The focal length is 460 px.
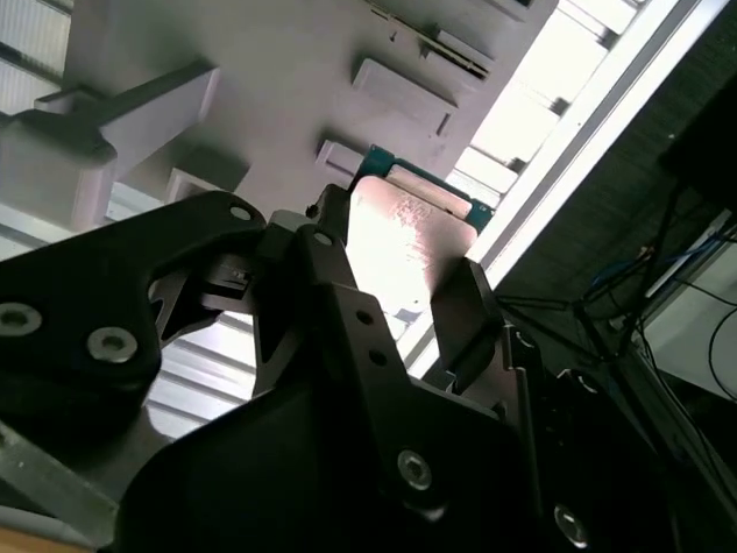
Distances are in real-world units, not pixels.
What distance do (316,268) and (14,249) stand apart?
319 mm

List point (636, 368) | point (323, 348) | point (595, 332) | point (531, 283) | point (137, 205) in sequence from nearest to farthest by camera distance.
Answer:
point (323, 348) → point (137, 205) → point (636, 368) → point (595, 332) → point (531, 283)

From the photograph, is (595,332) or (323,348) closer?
(323,348)

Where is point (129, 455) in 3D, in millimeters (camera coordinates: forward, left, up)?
(62, 33, -24)

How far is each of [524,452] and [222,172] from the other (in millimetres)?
227

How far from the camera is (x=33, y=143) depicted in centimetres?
12.9

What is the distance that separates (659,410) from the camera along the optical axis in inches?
39.50

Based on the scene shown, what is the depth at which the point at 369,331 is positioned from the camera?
0.085 meters

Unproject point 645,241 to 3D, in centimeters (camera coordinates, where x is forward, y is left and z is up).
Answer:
(124.2, -75.2, 9.5)

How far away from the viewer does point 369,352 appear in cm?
8.1

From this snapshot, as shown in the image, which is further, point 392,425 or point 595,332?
point 595,332

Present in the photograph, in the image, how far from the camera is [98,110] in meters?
0.155

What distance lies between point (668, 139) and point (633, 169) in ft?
0.320

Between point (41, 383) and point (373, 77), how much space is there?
218mm

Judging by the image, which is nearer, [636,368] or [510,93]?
[510,93]

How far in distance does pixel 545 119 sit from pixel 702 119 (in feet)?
3.552

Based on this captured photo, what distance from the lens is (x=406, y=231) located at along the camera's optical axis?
0.145 meters

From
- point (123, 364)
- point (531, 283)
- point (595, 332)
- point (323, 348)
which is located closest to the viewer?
point (123, 364)

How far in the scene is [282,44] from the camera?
0.240m

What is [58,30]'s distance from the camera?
0.797 feet

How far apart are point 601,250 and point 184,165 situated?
4.120 ft

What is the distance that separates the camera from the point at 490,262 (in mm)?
318

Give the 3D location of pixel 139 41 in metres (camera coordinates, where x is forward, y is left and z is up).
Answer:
(0.240, 0.122, 0.125)
